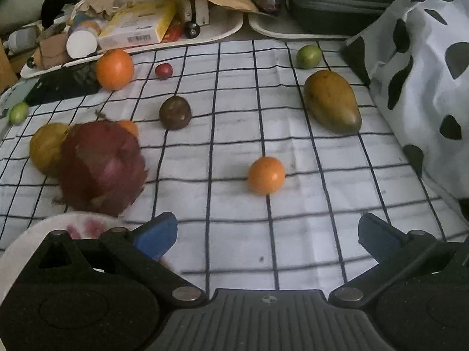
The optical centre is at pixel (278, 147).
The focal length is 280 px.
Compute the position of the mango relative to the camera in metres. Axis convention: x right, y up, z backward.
(0.057, 0.042, -0.246)
